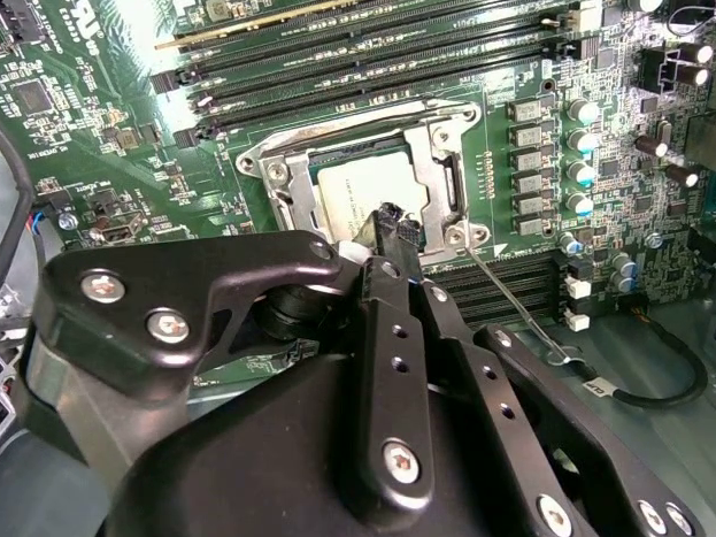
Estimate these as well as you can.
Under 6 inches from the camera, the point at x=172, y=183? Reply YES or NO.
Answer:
NO.
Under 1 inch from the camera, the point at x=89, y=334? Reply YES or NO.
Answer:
NO.
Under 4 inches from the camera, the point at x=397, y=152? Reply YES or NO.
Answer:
NO.
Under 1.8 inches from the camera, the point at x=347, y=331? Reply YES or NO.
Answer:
NO.
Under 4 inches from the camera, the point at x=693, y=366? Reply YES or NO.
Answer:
NO.
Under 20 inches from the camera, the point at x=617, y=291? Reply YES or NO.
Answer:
YES.
